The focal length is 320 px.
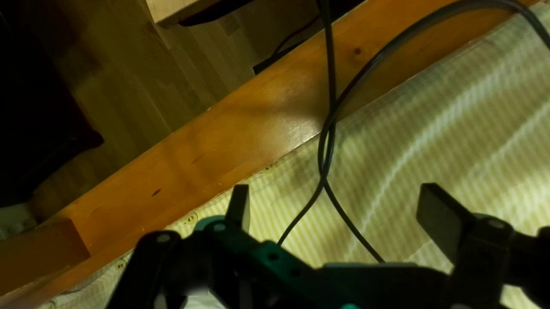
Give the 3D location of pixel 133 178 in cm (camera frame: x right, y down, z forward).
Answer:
(-12.5, 1.9, 27.4)

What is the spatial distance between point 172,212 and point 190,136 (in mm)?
68

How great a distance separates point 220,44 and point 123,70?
0.443 m

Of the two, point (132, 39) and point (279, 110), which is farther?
point (132, 39)

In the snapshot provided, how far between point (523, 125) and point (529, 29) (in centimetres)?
8.8

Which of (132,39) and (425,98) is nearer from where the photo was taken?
(425,98)

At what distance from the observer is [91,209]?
0.938ft

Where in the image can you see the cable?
(324, 174)

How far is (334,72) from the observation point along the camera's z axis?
0.228 m

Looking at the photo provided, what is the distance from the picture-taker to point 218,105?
0.252 meters

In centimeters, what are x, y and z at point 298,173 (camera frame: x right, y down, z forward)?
(2.4, 1.9, 34.8)

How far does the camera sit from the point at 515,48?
11.53 inches

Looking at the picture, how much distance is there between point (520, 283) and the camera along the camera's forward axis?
0.115 meters

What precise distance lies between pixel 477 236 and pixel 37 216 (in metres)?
1.854

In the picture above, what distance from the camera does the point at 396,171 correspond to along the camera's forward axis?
0.320 meters

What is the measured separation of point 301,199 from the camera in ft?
1.137

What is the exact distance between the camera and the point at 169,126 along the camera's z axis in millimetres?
1288

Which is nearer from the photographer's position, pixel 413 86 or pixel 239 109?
pixel 239 109
